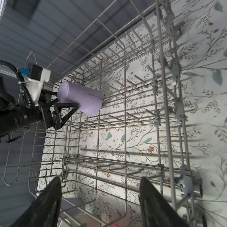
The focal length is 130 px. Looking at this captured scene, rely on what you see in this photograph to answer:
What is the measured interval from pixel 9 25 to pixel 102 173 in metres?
0.650

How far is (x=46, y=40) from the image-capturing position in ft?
1.790

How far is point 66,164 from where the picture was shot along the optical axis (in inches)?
22.27

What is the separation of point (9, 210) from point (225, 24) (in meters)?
1.125

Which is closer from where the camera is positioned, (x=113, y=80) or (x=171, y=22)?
(x=171, y=22)

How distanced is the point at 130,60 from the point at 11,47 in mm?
603

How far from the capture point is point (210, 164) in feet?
0.867

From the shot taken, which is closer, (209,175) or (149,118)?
(209,175)

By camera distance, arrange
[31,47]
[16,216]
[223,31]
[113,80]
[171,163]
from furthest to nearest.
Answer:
1. [16,216]
2. [31,47]
3. [113,80]
4. [223,31]
5. [171,163]

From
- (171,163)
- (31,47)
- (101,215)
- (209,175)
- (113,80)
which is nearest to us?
(171,163)

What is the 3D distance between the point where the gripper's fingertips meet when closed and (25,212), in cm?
4.8

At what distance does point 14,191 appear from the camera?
0.689m

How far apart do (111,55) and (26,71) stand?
1.101 feet

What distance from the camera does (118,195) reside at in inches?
14.70

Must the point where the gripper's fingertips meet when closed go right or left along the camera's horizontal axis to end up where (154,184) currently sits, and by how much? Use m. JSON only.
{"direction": "right", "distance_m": 0.107}

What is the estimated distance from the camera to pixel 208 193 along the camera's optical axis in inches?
10.15

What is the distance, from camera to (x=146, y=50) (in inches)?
16.21

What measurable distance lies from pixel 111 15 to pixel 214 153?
488 millimetres

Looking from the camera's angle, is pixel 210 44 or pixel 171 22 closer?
pixel 171 22

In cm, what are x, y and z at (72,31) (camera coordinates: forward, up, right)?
(50.7, 32.2, -17.2)

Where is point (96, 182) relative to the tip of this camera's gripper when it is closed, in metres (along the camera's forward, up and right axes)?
(0.335, -0.168, -0.049)

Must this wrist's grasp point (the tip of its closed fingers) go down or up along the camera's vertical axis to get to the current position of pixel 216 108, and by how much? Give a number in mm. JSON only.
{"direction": "up", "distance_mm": 58}

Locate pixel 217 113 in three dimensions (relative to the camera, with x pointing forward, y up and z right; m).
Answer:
(0.272, 0.001, 0.201)

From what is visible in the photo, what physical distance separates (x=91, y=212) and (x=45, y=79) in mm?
414

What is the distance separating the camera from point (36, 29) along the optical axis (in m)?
0.493

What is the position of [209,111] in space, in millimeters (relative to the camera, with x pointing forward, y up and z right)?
(281, 4, 192)

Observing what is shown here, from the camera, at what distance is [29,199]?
74.2 cm
